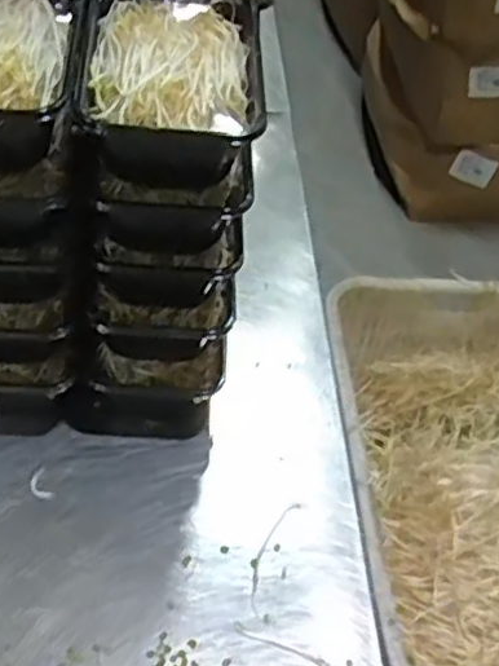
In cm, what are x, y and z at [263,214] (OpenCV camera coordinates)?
(1.6, -14.3, 97.7)

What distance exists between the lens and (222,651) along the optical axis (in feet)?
2.00

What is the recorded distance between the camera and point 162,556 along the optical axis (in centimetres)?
65.8

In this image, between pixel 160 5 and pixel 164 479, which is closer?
pixel 160 5

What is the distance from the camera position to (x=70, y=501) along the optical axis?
672mm

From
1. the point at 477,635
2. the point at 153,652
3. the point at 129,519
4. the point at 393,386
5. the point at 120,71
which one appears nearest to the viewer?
the point at 120,71

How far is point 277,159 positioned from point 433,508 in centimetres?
50.7

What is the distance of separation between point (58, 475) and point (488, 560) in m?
0.60

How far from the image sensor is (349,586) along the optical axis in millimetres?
659

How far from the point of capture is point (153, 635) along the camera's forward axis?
0.61 metres

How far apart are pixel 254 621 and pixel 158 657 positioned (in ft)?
0.25

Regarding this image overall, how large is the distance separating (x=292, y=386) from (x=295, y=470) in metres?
0.09

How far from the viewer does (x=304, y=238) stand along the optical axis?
91.2 centimetres

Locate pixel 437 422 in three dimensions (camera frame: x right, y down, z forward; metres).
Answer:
(0.287, 0.135, 1.280)

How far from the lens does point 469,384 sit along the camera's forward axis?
4.212ft

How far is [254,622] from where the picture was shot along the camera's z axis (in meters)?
0.63

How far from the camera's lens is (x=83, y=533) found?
661 millimetres

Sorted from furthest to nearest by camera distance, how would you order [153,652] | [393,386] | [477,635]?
[393,386], [477,635], [153,652]

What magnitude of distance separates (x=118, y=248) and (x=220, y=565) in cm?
26.1

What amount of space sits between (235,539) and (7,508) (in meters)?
0.18

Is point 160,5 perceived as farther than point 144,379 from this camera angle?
No

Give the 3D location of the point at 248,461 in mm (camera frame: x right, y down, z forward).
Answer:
(-1, 110, 718)
